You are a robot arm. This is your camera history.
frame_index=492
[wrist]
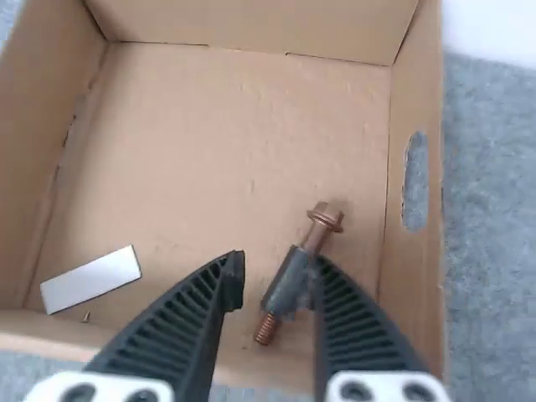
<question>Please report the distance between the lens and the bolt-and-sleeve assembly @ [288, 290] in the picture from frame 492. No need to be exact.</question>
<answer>18 cm</answer>
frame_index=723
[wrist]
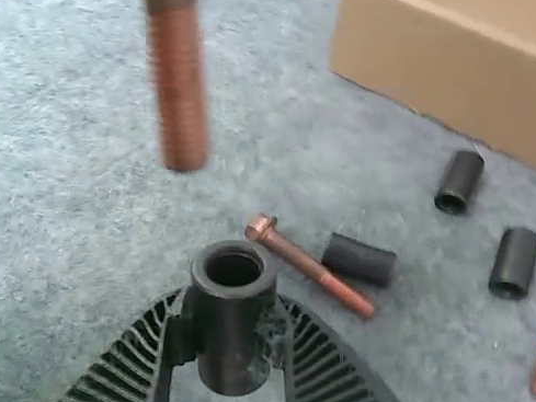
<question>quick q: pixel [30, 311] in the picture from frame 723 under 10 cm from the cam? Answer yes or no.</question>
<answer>no</answer>
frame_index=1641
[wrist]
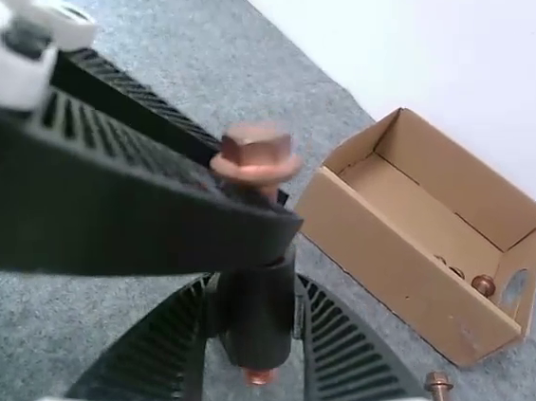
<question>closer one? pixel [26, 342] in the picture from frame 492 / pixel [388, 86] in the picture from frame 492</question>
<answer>pixel [26, 342] in the picture from frame 492</answer>
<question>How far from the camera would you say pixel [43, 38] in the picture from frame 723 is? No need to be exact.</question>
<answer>34 cm</answer>
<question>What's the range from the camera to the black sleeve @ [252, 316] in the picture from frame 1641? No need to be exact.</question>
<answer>12 cm</answer>
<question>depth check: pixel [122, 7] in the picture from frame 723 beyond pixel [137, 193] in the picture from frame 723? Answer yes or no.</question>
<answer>yes</answer>
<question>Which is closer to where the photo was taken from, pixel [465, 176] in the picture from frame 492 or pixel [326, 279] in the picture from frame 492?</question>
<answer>pixel [326, 279] in the picture from frame 492</answer>
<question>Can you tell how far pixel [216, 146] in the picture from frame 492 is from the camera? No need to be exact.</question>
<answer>22 cm</answer>
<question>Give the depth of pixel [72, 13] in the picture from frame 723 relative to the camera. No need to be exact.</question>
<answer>36 cm</answer>
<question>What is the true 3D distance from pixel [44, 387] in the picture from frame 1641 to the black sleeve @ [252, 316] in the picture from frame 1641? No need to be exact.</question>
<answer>18 cm</answer>
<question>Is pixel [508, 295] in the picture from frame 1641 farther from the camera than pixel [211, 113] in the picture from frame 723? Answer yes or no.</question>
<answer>yes</answer>
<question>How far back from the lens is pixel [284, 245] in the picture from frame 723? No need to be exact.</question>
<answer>25 cm</answer>
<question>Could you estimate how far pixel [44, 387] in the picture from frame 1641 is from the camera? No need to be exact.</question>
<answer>23 cm</answer>
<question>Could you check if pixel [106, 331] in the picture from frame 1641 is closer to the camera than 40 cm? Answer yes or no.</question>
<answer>yes</answer>
